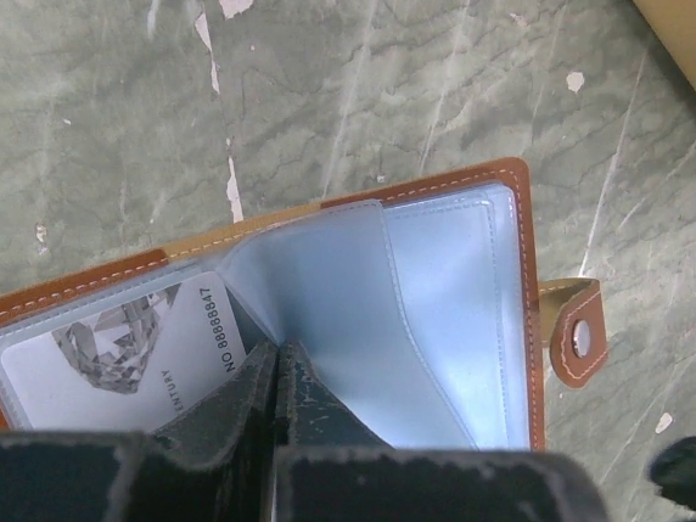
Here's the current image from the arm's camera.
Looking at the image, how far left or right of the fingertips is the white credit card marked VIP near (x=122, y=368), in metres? About 0.04 m left.
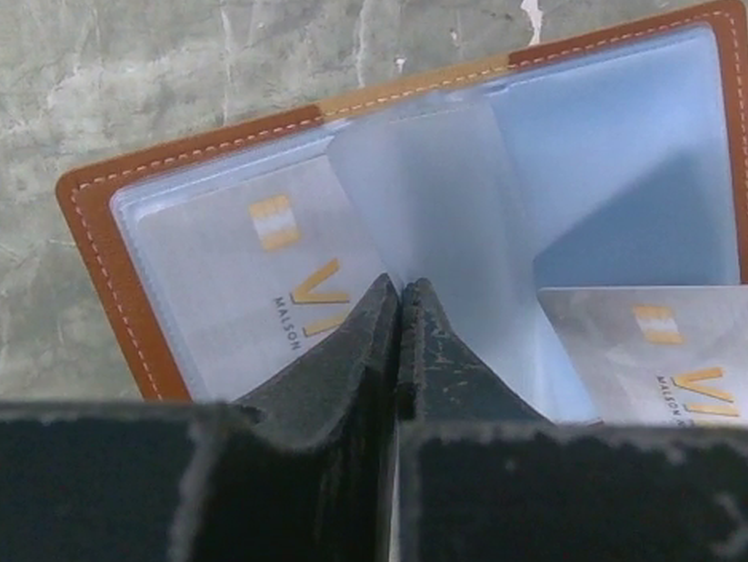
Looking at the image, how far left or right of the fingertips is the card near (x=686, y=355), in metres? About 0.06 m right.
